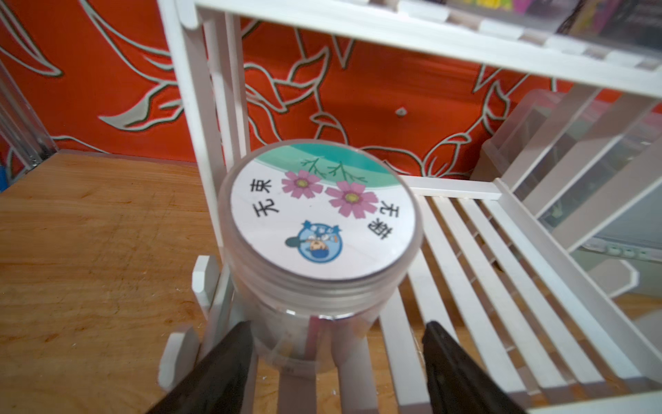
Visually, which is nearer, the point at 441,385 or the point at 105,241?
the point at 441,385

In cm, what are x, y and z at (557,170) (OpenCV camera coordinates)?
(21.5, -2.6, 22.3)

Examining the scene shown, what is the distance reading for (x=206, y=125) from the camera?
10.4cm

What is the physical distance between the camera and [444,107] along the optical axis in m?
0.43

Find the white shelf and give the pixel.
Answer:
(483, 269)

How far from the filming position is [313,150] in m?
0.12

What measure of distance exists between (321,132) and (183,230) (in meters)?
0.27

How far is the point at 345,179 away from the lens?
0.11m

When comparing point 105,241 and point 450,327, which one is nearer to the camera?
point 450,327

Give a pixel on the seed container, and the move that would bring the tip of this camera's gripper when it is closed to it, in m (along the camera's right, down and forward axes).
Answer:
(322, 215), offset (-0.005, -0.045, -0.005)

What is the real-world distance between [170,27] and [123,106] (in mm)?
444

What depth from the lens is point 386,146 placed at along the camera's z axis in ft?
1.53

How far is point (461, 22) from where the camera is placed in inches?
3.59

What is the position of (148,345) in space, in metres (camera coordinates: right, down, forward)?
(-0.184, 0.135, 0.229)

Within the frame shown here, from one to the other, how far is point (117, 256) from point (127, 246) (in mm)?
14

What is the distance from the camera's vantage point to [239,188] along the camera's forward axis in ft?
0.30

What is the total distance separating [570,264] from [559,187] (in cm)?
6.7

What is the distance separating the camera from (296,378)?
0.397 ft

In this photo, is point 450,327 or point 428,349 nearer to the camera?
point 428,349
